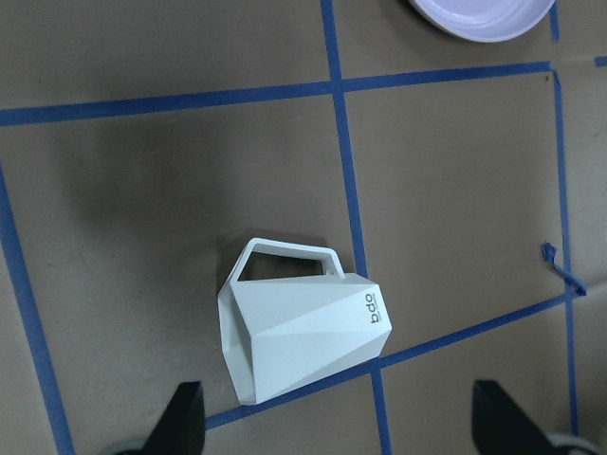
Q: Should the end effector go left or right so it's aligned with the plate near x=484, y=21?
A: right
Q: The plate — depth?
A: about 0.382 metres
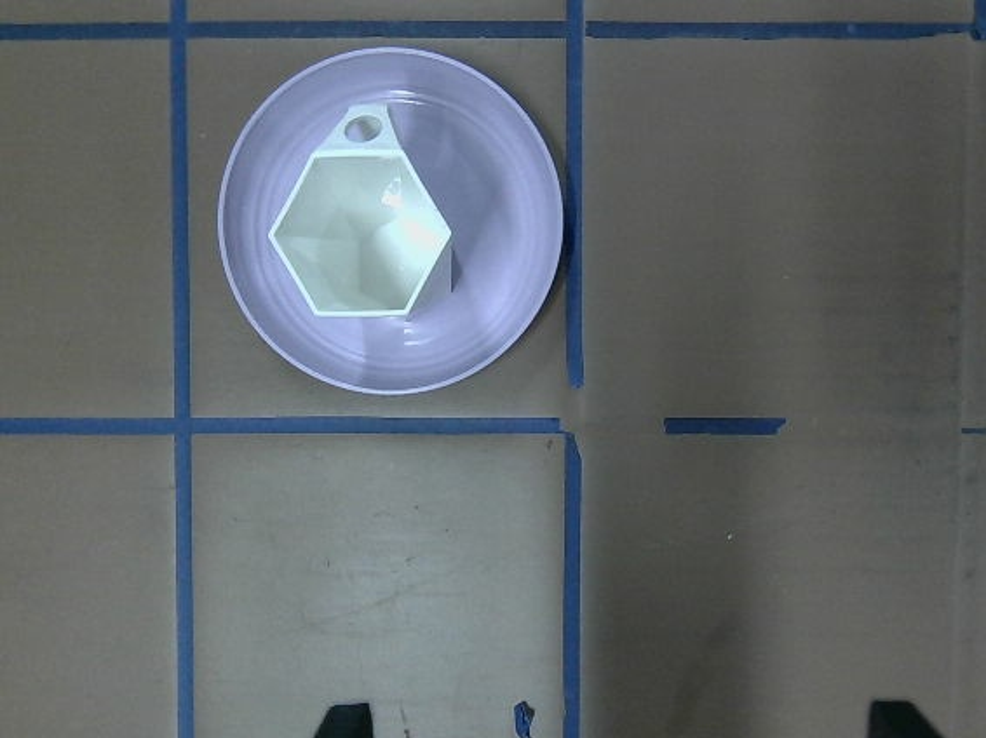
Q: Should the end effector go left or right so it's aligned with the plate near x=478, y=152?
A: left
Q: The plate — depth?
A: about 0.486 metres
